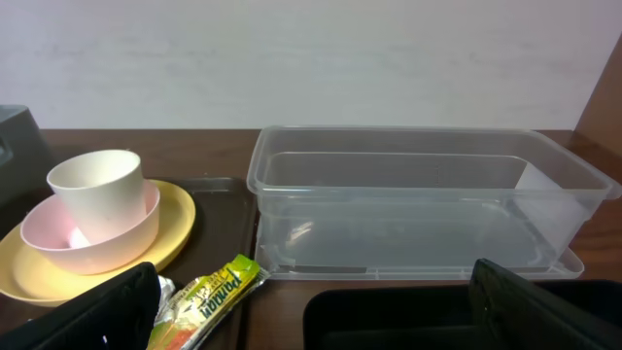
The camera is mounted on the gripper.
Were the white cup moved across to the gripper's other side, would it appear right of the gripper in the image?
yes
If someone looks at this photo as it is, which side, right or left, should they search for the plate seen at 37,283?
left
